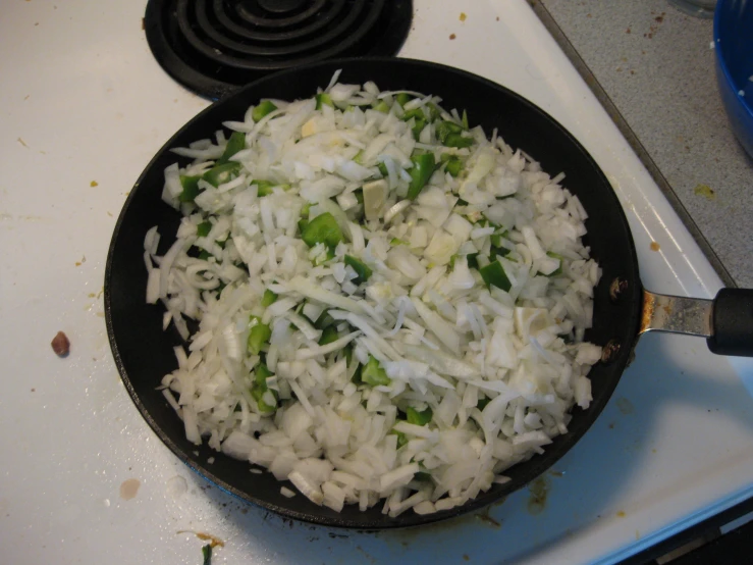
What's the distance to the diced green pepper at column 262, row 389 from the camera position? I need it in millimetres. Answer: ~420 millimetres
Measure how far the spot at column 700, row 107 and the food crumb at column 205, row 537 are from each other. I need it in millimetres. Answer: ~404 millimetres
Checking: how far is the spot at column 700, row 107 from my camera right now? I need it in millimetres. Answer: ~530 millimetres
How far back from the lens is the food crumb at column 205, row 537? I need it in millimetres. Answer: ~426 millimetres
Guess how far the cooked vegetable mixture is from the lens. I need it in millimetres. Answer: ~413 millimetres
